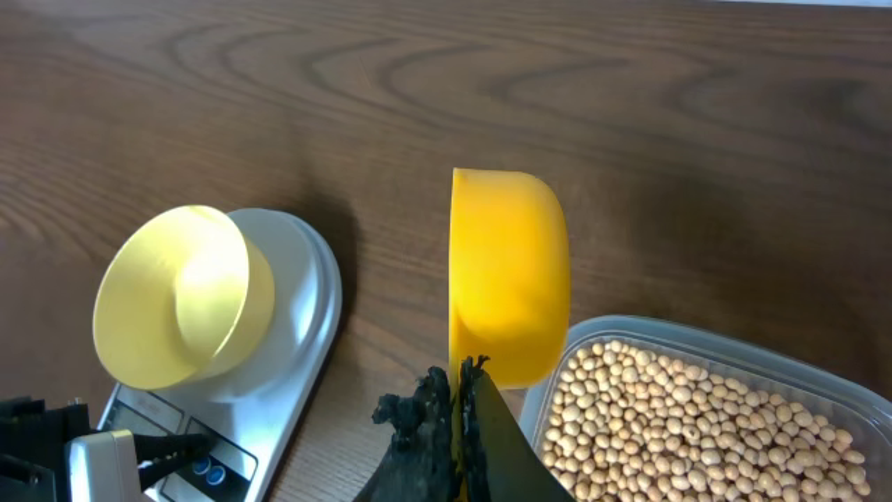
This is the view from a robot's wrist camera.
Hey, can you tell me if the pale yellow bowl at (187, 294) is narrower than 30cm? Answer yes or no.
Yes.
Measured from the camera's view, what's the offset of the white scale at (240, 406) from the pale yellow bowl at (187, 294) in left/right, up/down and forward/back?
Right by 4.9cm; down by 7.5cm; back by 2.2cm.
